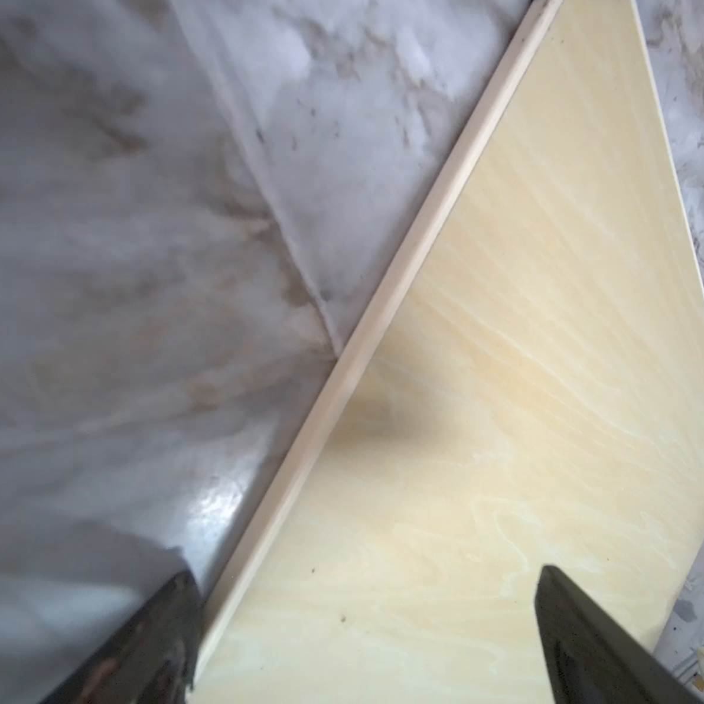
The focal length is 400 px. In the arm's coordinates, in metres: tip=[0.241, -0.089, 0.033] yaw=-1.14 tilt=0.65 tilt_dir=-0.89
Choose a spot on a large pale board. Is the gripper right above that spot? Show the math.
Large pale board: at (535, 436)
Spot straight below the gripper: (327, 533)
Offset right in the image ≈ 0.098 m
Offset up in the image ≈ -0.002 m
Image right, in the arm's axes = (cos(yaw), sin(yaw)) = (cos(-1.14), sin(-1.14)) = (0.418, -0.909)
Image up, in the arm's axes = (-sin(yaw), cos(yaw)) = (0.909, 0.418)
Move = offset right × image right + offset up × image up = 0.098 × (0.418, -0.909) + (-0.002) × (0.909, 0.418) = (0.039, -0.090) m
Goal = tip + move = (0.241, -0.089) + (0.039, -0.090) = (0.280, -0.179) m
Length of the move = √(0.039² + (-0.090)²) = 0.098 m
Lined up (within 0.02 m)? 0.098 ≥ 0.02, so no
